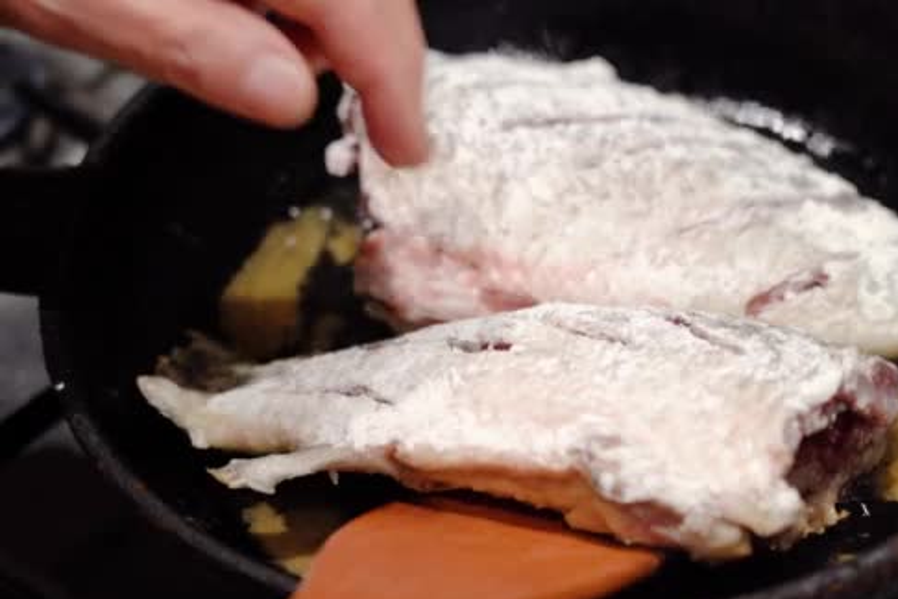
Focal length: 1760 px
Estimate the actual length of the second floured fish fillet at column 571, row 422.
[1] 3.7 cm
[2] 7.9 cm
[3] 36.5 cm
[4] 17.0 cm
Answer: 4
